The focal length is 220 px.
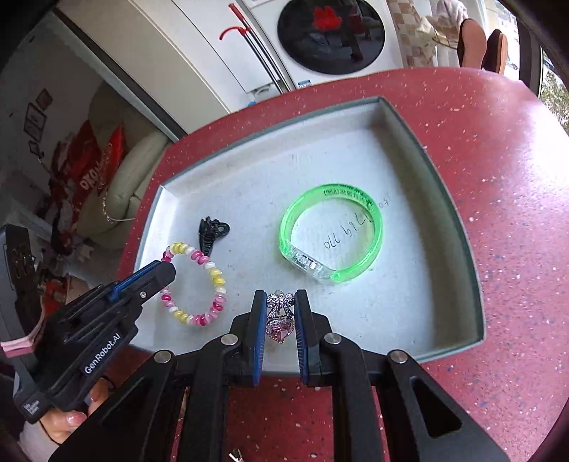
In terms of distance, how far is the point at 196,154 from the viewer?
333 mm

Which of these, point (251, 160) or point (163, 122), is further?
point (163, 122)

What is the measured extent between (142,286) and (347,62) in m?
1.179

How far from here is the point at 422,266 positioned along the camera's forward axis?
0.121 m

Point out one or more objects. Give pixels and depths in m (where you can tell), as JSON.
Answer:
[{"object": "sparkling bow-and-heart charm", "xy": [280, 320], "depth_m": 0.113}, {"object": "translucent green bangle", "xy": [332, 234]}]

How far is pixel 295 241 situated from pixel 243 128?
0.750 ft

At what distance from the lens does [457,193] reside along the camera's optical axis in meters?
0.127

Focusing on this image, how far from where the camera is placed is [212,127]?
0.353m

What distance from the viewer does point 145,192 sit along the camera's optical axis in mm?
374

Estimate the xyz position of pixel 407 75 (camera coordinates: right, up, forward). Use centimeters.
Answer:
(18.4, 23.8, 20.2)

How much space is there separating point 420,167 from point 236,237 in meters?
0.167

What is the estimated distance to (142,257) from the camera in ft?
0.729

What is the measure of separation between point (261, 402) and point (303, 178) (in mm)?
193

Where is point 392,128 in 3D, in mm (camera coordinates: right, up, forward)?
(104, 105, 161)

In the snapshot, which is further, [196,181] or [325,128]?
[196,181]

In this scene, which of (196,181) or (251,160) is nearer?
(251,160)

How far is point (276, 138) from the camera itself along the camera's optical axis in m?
0.209

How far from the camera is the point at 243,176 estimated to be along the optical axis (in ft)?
0.770
